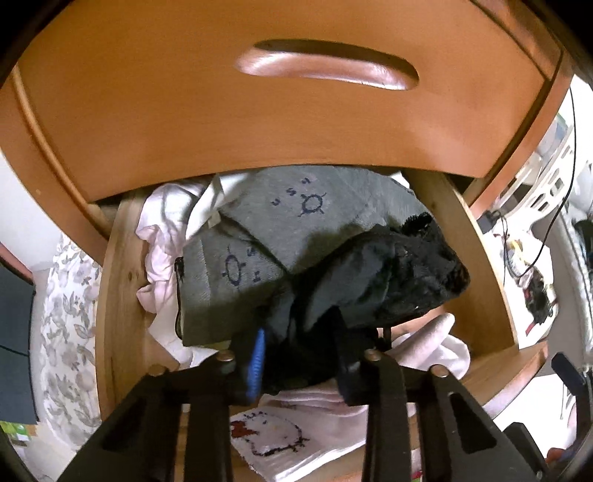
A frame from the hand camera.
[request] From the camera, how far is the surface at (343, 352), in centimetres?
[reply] 8.0 cm
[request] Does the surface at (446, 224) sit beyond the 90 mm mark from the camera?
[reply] yes
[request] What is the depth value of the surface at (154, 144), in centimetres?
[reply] 8.2 cm
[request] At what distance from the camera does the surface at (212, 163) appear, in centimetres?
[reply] 10.2 cm
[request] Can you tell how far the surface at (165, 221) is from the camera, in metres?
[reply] 0.173 m
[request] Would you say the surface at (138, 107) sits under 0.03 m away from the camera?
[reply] no
